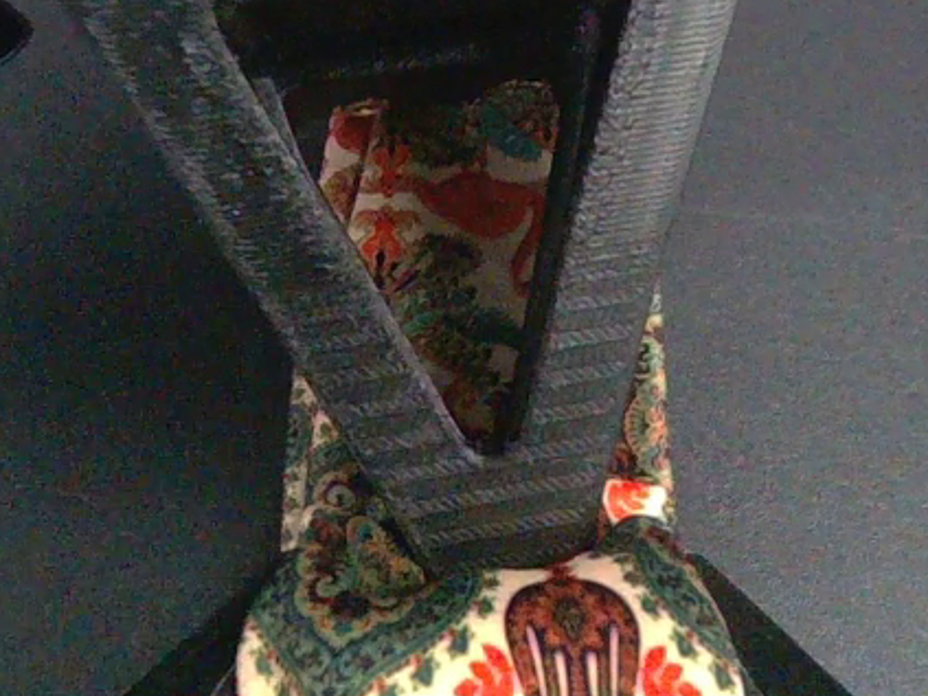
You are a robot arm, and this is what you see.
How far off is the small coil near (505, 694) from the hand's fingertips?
27 mm
